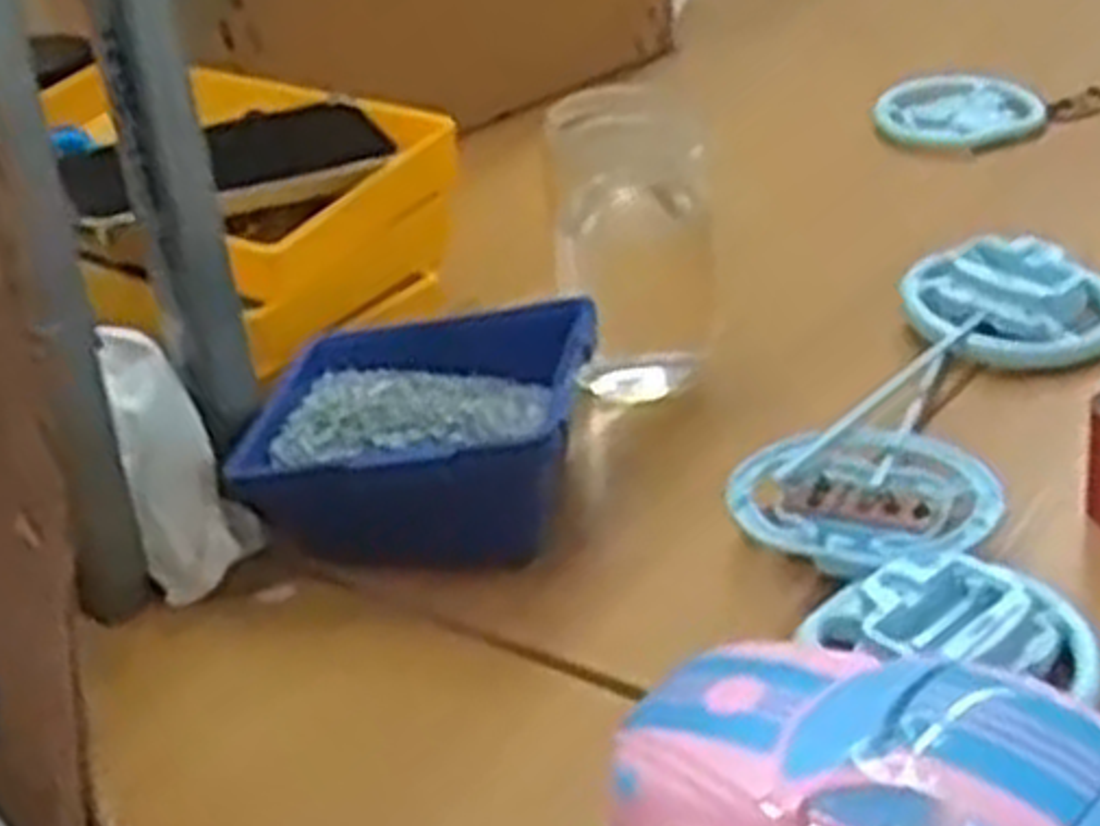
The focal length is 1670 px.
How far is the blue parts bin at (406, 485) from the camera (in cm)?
71.1
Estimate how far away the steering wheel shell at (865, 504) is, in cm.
66.3
